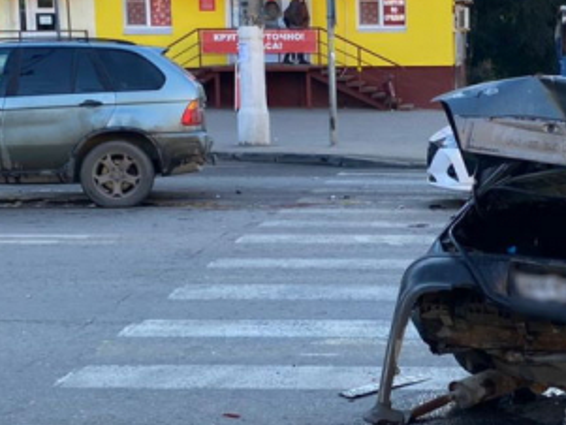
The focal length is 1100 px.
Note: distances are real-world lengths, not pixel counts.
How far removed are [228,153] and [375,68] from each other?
1129cm

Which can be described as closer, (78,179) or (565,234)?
(565,234)

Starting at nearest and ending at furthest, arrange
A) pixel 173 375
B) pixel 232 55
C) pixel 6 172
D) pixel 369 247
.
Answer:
pixel 173 375 → pixel 369 247 → pixel 6 172 → pixel 232 55

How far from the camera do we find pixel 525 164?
4.80m

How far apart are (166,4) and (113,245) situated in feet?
65.5

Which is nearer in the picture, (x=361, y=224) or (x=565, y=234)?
(x=565, y=234)

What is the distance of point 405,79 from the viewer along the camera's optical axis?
92.2ft

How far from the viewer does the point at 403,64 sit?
28.1 meters

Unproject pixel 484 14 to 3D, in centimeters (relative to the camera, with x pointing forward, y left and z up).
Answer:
(3770, -703, 694)

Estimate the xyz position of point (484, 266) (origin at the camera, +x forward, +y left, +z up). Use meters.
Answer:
(4.87, -0.90, -0.24)

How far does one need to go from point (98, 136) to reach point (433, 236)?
13.6 ft

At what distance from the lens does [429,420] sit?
5.24m

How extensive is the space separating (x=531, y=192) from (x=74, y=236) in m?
6.47

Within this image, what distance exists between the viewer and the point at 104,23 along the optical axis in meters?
29.4

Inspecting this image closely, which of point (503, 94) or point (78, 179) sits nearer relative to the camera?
point (503, 94)

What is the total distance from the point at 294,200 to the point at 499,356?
779 cm

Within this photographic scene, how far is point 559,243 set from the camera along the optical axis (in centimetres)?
502

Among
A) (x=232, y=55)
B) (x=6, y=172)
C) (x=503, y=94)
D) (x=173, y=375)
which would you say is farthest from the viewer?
(x=232, y=55)

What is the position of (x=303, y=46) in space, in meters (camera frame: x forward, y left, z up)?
(27.08, -0.52, 4.11)

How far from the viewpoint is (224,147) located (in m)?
18.2

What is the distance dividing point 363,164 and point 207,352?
10.2m

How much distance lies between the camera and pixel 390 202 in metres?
12.3

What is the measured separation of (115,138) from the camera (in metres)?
12.2
